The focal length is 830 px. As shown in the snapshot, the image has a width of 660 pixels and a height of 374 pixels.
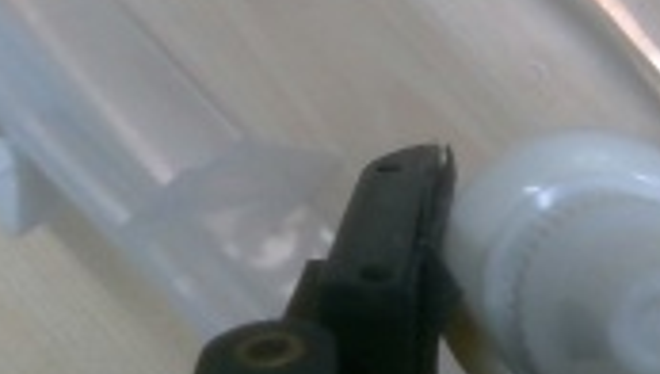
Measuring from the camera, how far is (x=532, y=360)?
0.075 meters

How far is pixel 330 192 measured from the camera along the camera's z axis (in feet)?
0.761

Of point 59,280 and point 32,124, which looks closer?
point 32,124

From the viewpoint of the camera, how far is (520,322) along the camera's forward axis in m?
0.076

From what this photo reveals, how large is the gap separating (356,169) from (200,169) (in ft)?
0.141

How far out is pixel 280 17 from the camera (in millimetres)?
233

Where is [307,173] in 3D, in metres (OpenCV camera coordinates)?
(-0.005, -0.004, 0.233)

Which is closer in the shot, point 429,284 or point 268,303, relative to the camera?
point 429,284

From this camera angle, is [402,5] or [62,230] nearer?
[402,5]

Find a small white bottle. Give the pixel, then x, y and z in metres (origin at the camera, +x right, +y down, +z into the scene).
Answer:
(589, 303), at (0.022, 0.010, 0.069)

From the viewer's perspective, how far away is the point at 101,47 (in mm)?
244

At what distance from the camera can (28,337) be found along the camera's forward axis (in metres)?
0.249

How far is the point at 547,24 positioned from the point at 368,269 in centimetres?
15.9

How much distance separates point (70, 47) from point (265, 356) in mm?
190

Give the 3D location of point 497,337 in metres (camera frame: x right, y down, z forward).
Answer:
(0.016, 0.014, 0.079)

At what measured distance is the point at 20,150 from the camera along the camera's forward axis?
169 millimetres

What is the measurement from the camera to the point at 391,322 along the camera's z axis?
7.6 centimetres

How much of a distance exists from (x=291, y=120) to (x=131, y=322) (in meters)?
0.071
